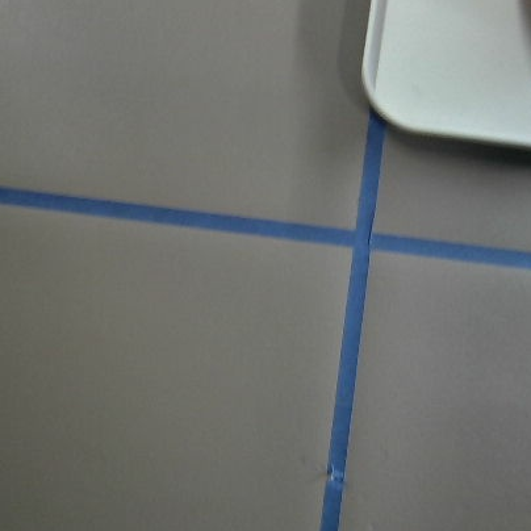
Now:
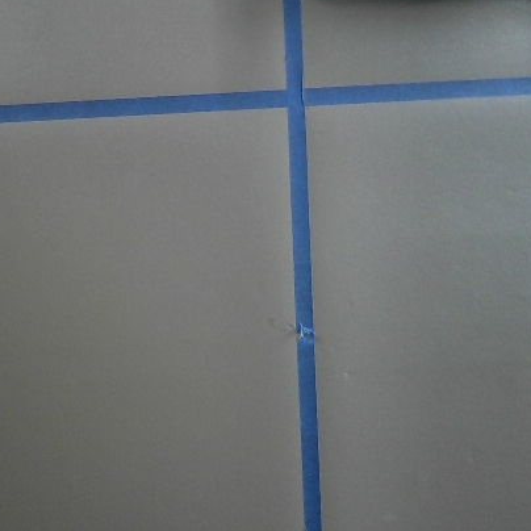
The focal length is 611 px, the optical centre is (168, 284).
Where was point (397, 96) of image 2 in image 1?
[463, 257]
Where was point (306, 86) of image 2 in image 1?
[375, 230]
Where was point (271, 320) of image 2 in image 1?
[303, 456]
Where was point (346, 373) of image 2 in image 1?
[370, 525]
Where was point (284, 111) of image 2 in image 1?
[349, 250]
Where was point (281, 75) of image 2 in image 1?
[352, 216]
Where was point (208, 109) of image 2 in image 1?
[275, 236]
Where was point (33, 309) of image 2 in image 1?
[66, 401]
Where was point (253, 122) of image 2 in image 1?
[317, 257]
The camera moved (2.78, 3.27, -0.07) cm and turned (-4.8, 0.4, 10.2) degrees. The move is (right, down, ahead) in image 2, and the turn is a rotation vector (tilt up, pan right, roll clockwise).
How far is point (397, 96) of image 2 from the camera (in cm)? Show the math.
Match in image 1: (463, 257)
Lens distortion: small
Without the rotation = (463, 257) rotated by (4.8, -0.4, -10.2) degrees = (447, 154)
Parallax in y = 154 - 96 = 58 px
Pixels from centre = 154 - 284 = -130 px
Depth = (focal length × move down - pixels from centre × move ahead) / parallax = (611 × 3.27 - (-130) × (-0.07)) / 58 = (1997.97 - 9.1) / 58 = 1988.87 / 58 = 34.3 cm
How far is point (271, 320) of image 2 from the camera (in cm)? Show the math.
Match in image 1: (303, 456)
Lens distortion: small
Without the rotation = (303, 456) rotated by (4.8, -0.4, -10.2) degrees = (319, 376)
Parallax in y = 376 - 320 = 56 px
Pixels from centre = 376 - 284 = 92 px
Depth = (focal length × move down - pixels from centre × move ahead) / parallax = (611 × 3.27 - 92 × (-0.07)) / 56 = (1997.97 - (-6.44)) / 56 = 2004.41 / 56 = 35.8 cm
